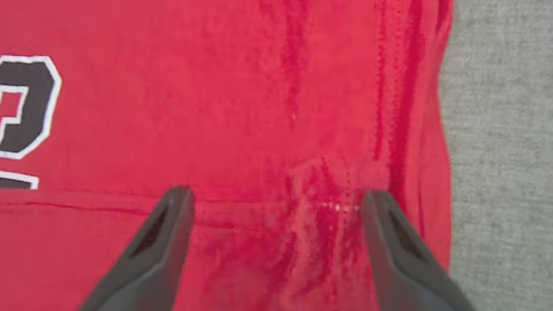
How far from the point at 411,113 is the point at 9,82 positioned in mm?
165

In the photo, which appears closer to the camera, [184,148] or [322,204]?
[322,204]

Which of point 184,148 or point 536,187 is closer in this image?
point 536,187

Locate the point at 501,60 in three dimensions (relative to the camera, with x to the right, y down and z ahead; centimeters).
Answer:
(6.5, -2.7, 12.5)

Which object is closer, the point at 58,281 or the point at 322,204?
the point at 322,204

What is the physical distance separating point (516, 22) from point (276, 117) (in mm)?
76

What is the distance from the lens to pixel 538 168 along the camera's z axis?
11.6cm

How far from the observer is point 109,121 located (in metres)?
0.16

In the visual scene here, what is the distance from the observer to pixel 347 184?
0.12 meters

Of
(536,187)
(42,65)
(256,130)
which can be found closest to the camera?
(536,187)

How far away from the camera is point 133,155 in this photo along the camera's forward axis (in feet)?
0.50

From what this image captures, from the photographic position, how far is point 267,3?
14.9 centimetres

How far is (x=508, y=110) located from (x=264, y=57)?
2.97 inches

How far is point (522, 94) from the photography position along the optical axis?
0.12 metres

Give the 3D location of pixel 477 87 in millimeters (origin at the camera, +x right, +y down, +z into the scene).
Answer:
(58, -20, 125)

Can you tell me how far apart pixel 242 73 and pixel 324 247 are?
0.06 meters

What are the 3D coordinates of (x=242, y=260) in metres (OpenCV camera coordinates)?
(-0.010, 0.032, 0.130)

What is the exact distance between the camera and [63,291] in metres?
0.15

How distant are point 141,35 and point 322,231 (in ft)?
0.34

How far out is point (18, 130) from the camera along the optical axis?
17.1cm

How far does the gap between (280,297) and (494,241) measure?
0.198 ft

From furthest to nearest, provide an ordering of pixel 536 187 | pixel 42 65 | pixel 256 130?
pixel 42 65, pixel 256 130, pixel 536 187

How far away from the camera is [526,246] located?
113mm
